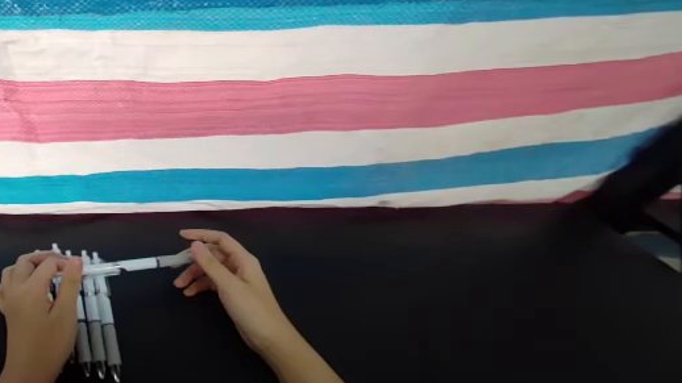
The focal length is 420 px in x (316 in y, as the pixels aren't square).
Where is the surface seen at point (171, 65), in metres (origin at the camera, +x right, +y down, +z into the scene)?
(-0.108, -0.116, 0.281)

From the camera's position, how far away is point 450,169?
1.806 ft

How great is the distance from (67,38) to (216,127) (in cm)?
16.1

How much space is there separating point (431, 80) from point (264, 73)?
13.7cm

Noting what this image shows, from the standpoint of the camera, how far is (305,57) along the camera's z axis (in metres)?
0.32

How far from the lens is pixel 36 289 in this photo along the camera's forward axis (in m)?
0.32

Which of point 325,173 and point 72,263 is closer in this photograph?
point 72,263

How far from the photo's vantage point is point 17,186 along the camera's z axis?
34.0 centimetres

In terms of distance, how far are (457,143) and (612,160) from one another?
26.4 cm

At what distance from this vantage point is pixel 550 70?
440mm

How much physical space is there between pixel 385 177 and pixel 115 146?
0.29 metres

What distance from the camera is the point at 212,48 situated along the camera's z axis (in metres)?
0.28

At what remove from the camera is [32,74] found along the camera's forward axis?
24.5 centimetres

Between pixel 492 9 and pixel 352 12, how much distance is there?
9.5 centimetres

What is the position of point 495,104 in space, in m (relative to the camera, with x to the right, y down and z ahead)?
(0.125, -0.103, 0.456)

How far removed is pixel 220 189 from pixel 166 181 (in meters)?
0.06

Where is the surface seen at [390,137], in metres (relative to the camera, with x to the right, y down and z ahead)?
(0.043, -0.064, 0.439)

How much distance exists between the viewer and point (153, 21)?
243 mm

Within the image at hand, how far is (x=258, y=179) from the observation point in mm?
444
